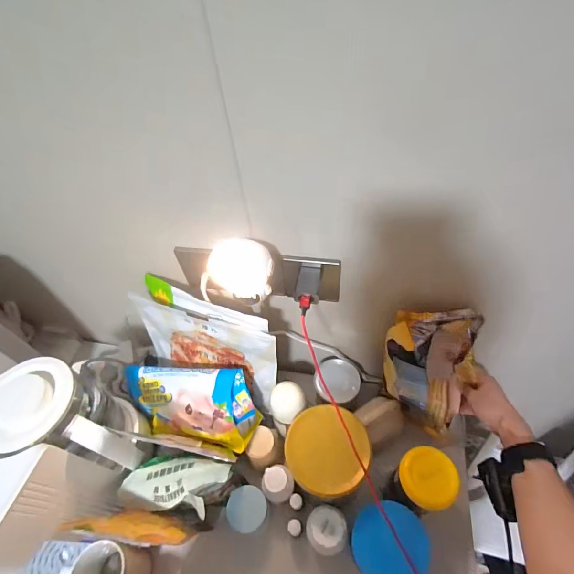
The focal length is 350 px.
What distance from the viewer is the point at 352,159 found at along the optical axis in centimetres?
51.9

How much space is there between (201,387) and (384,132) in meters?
0.48

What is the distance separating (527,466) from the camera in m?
0.41

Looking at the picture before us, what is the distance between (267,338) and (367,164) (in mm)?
299

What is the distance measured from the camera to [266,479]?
1.872ft

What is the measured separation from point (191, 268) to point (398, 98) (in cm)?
39.1

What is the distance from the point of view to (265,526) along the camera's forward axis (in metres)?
0.60

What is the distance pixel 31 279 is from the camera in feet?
2.64

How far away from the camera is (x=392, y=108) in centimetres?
48.6

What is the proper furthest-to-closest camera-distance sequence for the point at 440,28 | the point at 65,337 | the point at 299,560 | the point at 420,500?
the point at 65,337, the point at 299,560, the point at 440,28, the point at 420,500

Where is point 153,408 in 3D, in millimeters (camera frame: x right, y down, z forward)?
(-239, 217, 625)

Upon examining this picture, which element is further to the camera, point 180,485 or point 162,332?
point 162,332

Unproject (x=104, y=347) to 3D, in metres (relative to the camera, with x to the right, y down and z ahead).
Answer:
(-0.461, 0.154, 0.885)

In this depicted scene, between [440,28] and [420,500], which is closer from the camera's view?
[420,500]

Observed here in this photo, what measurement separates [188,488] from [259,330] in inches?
9.56

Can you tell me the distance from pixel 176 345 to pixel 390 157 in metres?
0.49

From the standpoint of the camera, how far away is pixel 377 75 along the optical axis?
0.49 metres

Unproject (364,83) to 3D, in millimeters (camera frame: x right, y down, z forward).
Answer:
(110, -290, 501)

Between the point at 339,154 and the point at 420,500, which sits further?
the point at 339,154

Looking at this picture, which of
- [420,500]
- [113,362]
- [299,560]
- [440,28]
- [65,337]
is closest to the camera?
[420,500]

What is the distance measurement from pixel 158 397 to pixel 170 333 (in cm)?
11.3

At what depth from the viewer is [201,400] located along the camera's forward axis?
1.902ft

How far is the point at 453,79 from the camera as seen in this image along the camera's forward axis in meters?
0.46
